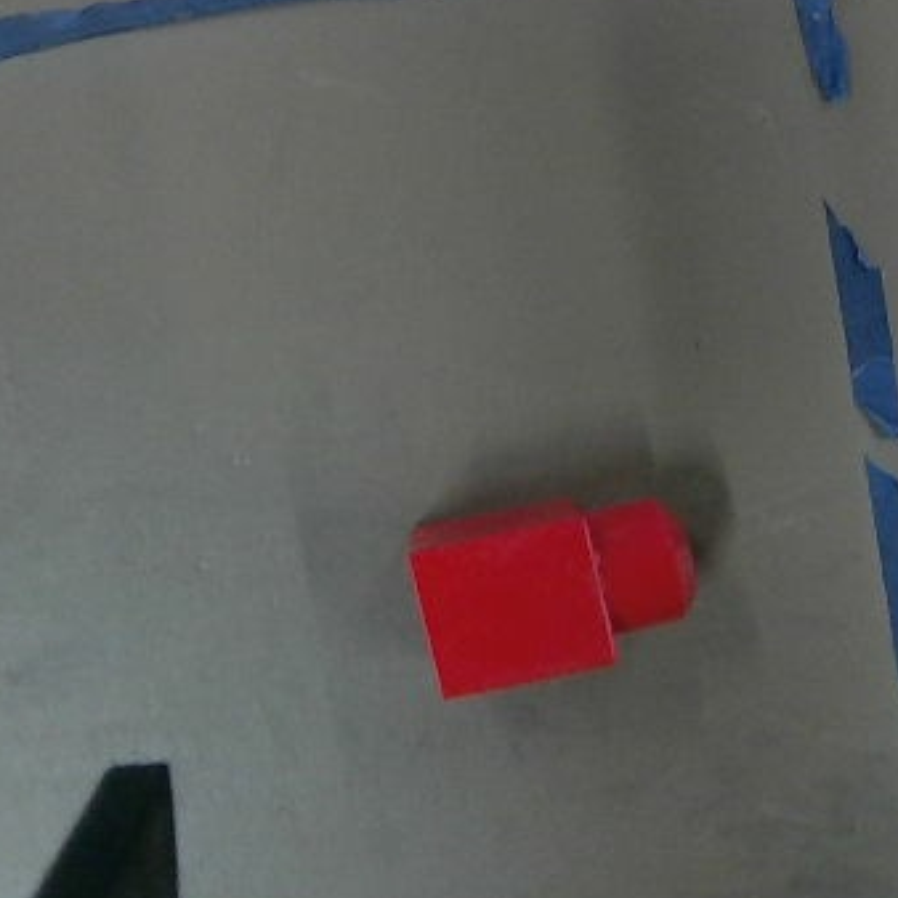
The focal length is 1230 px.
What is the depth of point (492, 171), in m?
0.274
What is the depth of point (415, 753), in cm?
27.9
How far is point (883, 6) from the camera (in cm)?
27.1
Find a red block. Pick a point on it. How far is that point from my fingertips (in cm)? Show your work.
Where the fingertips would meet: at (541, 791), depth ≈ 16.0 cm
Red block: at (530, 593), depth ≈ 24.5 cm
Ahead = object depth - fingertip depth = 24.5 - 16.0 = 8.5 cm
Right of the fingertips ≈ 0.4 cm
Down from the fingertips ≈ -0.9 cm
Distance = √(ahead² + right² + down²) = √(8.5² + 0.4² + (-0.9)²) = 8.6 cm
